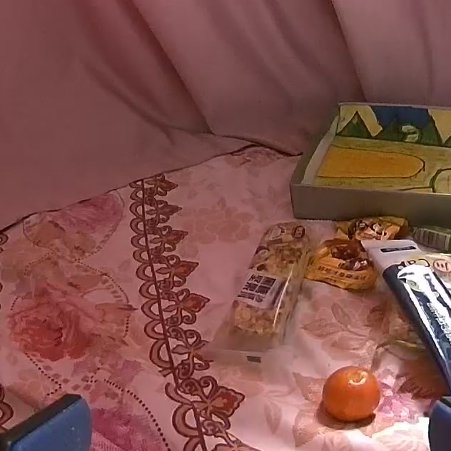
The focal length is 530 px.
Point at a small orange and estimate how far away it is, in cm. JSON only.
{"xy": [350, 394], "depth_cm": 29.2}
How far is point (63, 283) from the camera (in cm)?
40.3
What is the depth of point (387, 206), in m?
0.45
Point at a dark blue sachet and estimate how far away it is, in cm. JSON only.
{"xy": [447, 329], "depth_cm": 31.2}
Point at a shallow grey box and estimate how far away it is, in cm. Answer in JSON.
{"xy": [399, 206], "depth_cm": 44.8}
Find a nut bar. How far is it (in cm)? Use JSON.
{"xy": [263, 297], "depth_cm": 34.8}
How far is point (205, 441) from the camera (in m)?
0.27
